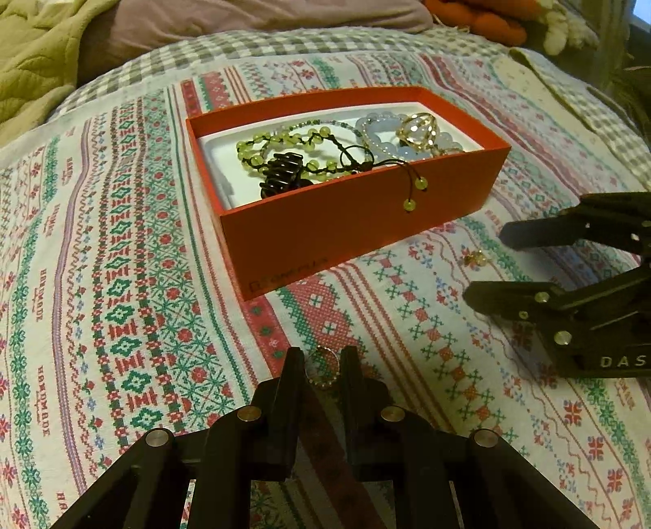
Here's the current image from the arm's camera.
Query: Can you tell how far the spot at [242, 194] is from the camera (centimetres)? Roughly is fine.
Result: 13
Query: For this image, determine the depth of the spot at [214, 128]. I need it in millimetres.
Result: 148
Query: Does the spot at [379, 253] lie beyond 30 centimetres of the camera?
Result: No.
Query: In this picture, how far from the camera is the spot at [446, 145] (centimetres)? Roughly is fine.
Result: 16
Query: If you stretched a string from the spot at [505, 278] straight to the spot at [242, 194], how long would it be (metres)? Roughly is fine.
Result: 0.16
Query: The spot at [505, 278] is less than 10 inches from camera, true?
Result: Yes.
